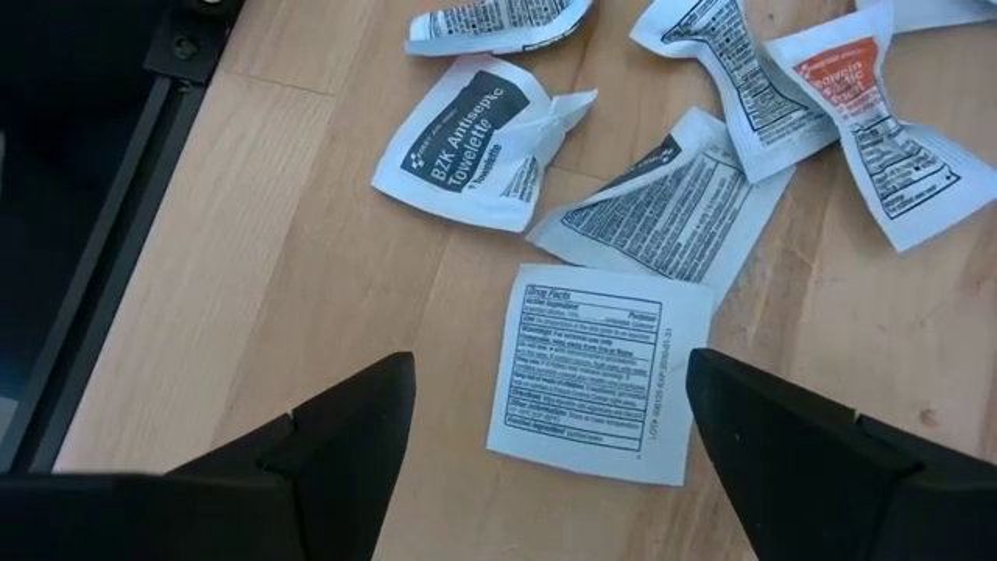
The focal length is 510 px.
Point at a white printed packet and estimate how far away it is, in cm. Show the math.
Pixel: (608, 329)
Endpoints: (583, 473), (616, 273)
Size in the image = sqrt((616 - 583)^2 + (473 - 273)^2) = 203 px
Physical size ≈ 5.0 cm
Depth = focal length * physical size / size in the image = 510 * 5.0 / 203 = 12.6 cm
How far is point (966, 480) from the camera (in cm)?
5.5
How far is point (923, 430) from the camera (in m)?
0.117
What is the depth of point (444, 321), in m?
0.136
